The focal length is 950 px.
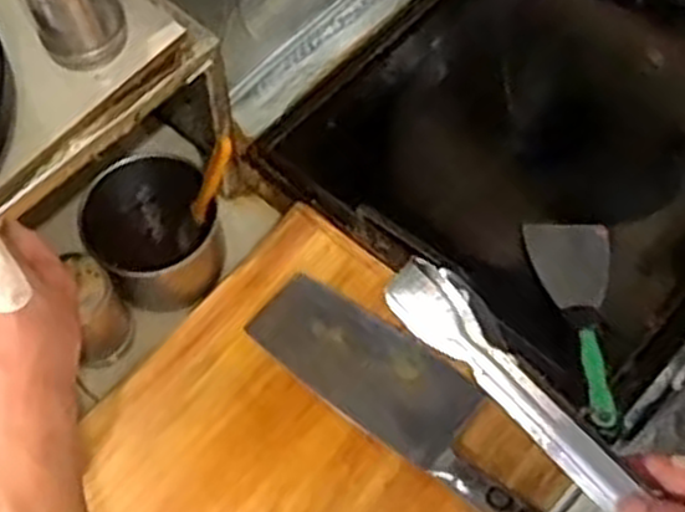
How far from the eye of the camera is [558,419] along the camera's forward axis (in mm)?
589

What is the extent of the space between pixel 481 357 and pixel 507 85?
47.0 centimetres

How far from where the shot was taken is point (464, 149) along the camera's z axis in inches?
38.99

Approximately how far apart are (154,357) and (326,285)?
0.17 metres

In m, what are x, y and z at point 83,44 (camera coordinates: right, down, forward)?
(-0.195, -0.160, 0.703)

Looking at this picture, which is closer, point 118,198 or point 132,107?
point 132,107

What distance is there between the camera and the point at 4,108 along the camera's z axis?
2.080 ft

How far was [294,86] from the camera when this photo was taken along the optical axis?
1.05 m

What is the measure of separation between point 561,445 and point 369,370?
27.8 centimetres

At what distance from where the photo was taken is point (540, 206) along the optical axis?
0.97 m

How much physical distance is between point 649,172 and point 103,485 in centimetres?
60.5

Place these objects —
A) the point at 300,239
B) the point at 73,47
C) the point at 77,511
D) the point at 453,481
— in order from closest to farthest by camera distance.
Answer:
the point at 77,511
the point at 73,47
the point at 453,481
the point at 300,239

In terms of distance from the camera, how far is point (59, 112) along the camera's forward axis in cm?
72.5

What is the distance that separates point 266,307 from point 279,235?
2.92 inches

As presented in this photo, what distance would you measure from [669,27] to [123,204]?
61.5 cm

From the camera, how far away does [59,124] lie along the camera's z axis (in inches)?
28.51

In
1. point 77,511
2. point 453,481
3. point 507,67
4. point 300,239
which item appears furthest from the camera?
point 507,67

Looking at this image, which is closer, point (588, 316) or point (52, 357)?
point (52, 357)

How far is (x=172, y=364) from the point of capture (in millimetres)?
874

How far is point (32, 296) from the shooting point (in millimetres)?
515

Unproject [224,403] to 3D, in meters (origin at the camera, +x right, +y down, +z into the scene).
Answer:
(-0.106, 0.131, 0.851)

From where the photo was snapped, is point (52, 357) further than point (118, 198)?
No

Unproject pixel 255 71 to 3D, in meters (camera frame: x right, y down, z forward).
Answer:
(-0.095, -0.202, 1.032)
